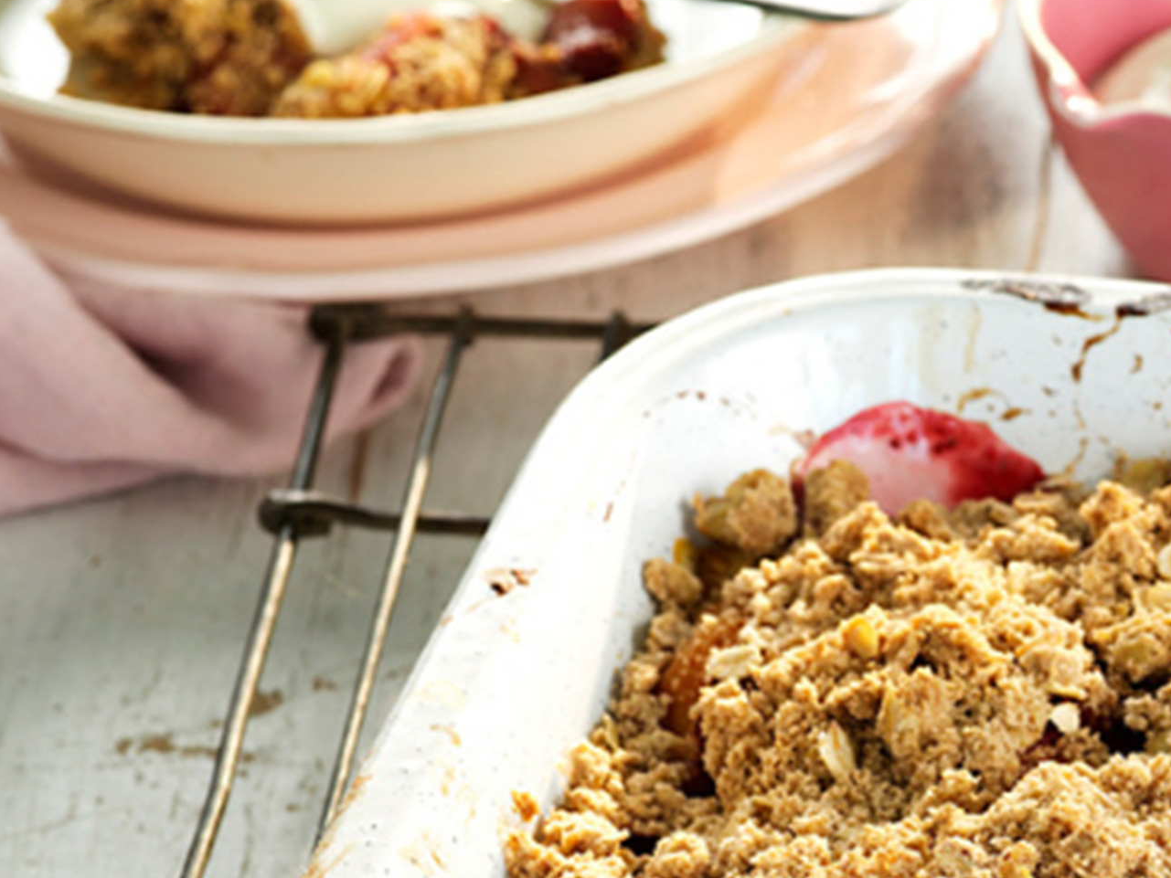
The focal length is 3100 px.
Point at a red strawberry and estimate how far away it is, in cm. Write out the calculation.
Pixel: (924, 456)
Opposite edges: (815, 442), (1041, 473)
Size in the image = sqrt((1041 - 815)^2 + (473 - 442)^2) = 228 px
True size ≈ 3.3 cm
Distance from the camera = focal length * true size / size in the image = 3100 * 3.3 / 228 = 44.9 cm
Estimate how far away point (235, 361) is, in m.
0.508
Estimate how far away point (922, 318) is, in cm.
44.3
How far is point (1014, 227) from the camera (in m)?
0.567
